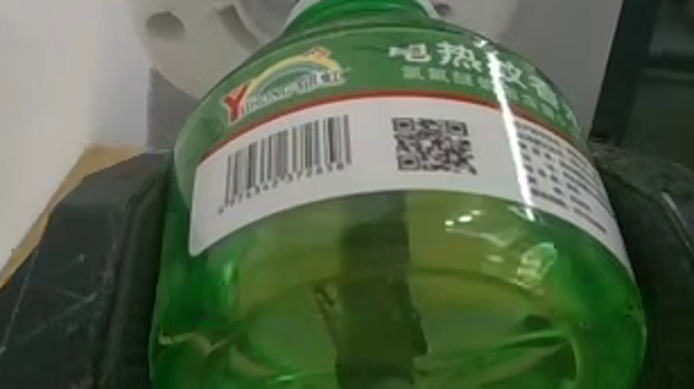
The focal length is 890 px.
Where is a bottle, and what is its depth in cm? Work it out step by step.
Location: (398, 306)
Endpoints: (167, 216), (626, 264)
Apparent size = sqrt((626 - 167)**2 + (264 - 216)**2) = 462 px
Actual size ~ 3.8 cm
Depth = focal length * actual size / apparent size = 890 * 3.8 / 462 = 7.3 cm
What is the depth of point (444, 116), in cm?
7.2
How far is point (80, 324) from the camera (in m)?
0.07
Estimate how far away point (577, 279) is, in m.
0.07
